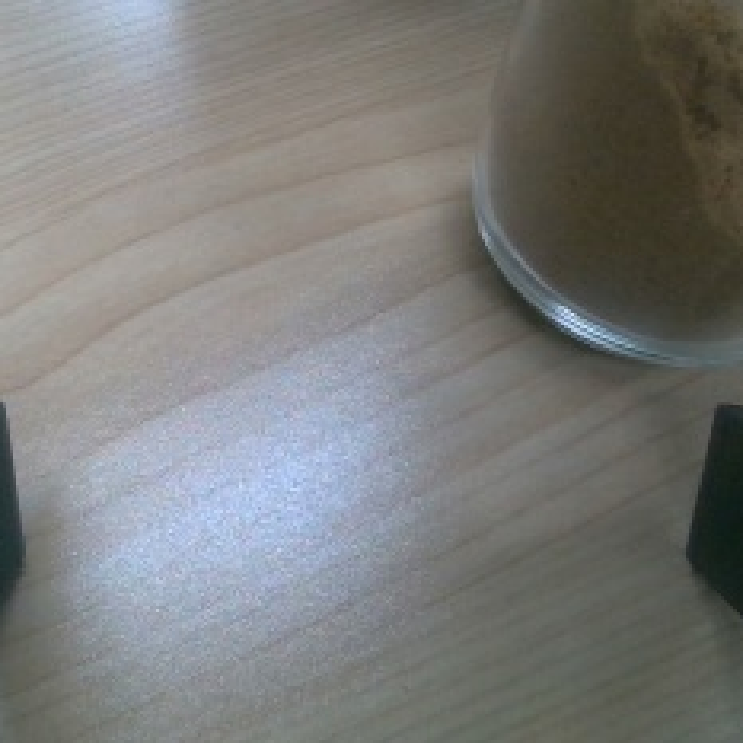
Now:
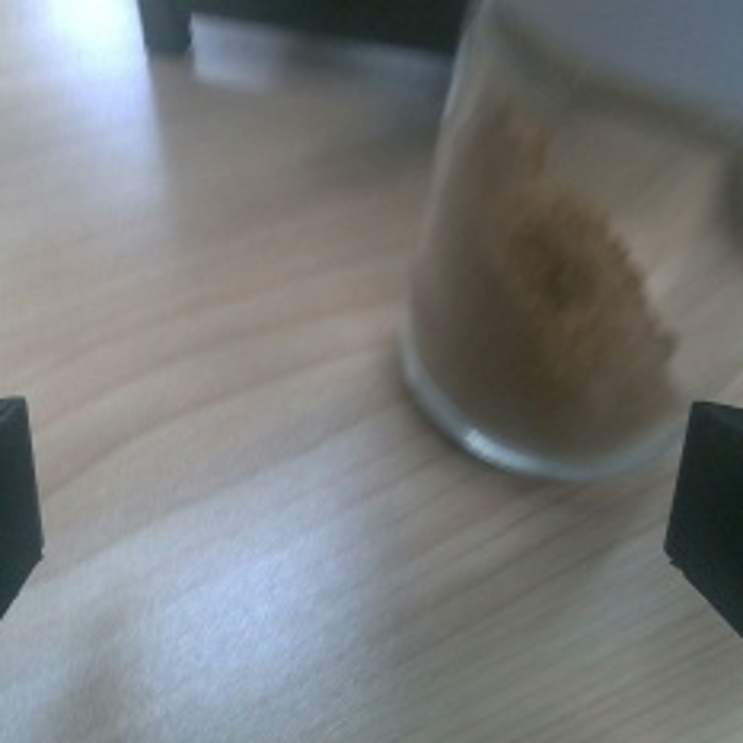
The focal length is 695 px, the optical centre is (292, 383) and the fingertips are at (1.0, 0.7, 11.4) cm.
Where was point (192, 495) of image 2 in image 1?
[214, 381]
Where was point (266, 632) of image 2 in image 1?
[305, 546]
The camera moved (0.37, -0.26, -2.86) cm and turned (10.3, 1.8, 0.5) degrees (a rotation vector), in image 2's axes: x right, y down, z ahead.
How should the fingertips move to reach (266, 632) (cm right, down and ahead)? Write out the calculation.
Same point in image 1: (305, 546)
Lens distortion: small
Corrected for the turn = (305, 546) rotated by (-10.3, -1.8, -0.5) degrees = (285, 685)
Disparity in y = 685 - 632 = 53 px
Pixels from centre = 685 - 383 = 302 px
Depth = (focal length * move down - pixels from centre * move ahead) / disparity = (695 * (-0.26) - 302 * (-2.86)) / 53 = (-180.7 - (-863.72)) / 53 = 683.02 / 53 = 12.9 cm
Right of the camera = (x - centre x) * depth / focal length = (266 - 292) * 12.9 / 695 = -0.5 cm
Down from the camera = (y - centre y) * depth / focal length = (632 - 383) * 12.9 / 695 = 4.6 cm
Offset = (right, down, depth) - fingertips = (-0.5, 4.6, 12.9) - (1.0, 0.7, 11.4) = (-1.5, 3.9, 1.5) cm
If I closed now, would that point be between the fingertips? no
